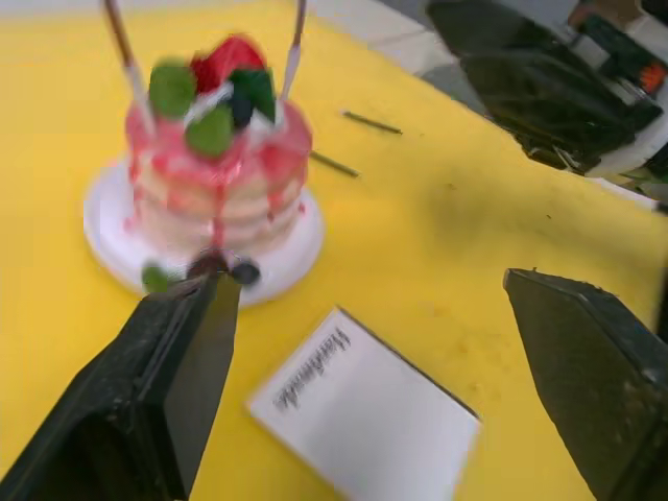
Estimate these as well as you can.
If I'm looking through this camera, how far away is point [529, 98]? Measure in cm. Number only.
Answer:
17.4
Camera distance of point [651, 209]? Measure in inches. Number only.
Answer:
15.8
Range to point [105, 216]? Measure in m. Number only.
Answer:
0.187
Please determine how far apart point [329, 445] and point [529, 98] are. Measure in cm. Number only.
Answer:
16.4
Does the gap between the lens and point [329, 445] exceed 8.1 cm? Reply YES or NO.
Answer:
YES.
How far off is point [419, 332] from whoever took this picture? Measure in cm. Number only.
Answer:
21.8
